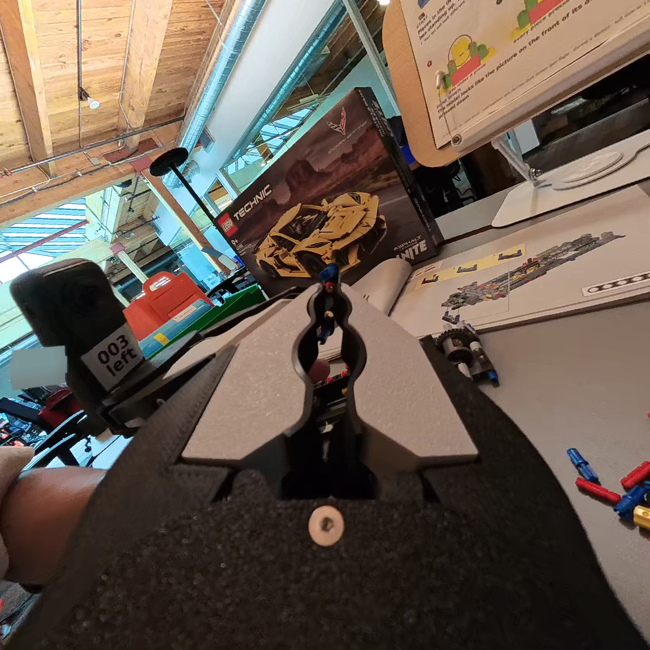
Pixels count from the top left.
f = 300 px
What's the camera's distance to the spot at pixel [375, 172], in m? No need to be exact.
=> About 0.44m
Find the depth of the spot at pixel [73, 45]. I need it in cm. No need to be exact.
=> About 308cm
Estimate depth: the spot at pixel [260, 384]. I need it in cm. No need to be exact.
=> About 8cm
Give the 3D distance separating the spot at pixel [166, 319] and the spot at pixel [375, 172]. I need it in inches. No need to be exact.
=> About 51in
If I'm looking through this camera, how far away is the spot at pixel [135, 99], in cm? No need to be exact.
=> About 408cm
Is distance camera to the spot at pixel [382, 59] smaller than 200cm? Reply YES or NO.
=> NO
